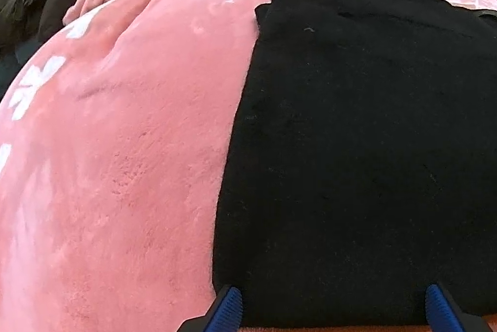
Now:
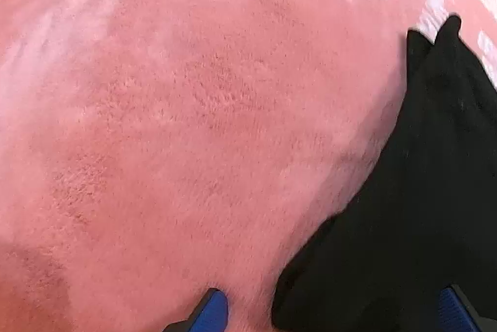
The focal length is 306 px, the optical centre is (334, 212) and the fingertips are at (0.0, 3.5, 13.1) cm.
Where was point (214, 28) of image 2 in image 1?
[108, 137]
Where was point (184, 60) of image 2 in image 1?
[98, 173]
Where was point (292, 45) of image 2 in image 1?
[162, 103]
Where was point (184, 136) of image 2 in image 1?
[116, 222]
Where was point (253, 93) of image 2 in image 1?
[145, 160]
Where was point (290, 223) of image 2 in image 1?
[207, 235]
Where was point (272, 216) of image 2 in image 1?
[192, 238]
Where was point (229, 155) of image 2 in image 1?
[147, 214]
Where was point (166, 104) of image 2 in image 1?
[100, 210]
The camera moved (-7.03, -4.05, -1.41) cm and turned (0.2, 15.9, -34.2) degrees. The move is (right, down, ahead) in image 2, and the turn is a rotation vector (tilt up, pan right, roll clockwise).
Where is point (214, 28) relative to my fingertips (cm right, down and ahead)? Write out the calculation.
In image 1: (108, 137)
Lens distortion: too large to triangulate
Estimated depth ≈ 13.3 cm
Right of the camera ≈ -6.4 cm
Down from the camera ≈ -9.8 cm
Offset = (right, down, depth) - fingertips = (-6.4, -9.8, 13.3) - (0.0, 3.5, 13.1) = (-6.4, -13.3, 0.2) cm
Between the fingers? no
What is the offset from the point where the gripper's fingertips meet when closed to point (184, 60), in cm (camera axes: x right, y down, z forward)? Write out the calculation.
In image 1: (98, 173)
Lens distortion: too large to triangulate
Estimated depth ≈ 12.0 cm
Right of the camera ≈ -7.2 cm
Down from the camera ≈ -7.2 cm
Offset = (right, down, depth) - fingertips = (-7.2, -7.2, 12.0) - (0.0, 3.5, 13.1) = (-7.2, -10.7, -1.1) cm
Between the fingers? no
